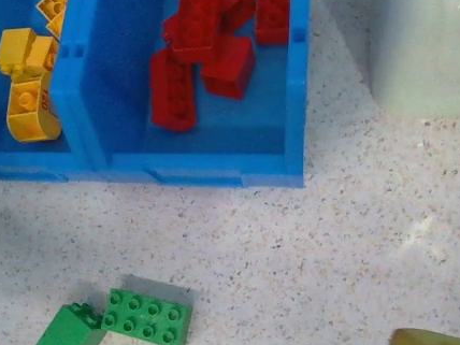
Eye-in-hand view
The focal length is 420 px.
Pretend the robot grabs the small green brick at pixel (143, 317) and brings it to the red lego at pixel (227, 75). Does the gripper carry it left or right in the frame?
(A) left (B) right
(B)
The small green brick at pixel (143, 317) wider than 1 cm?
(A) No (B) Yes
(B)
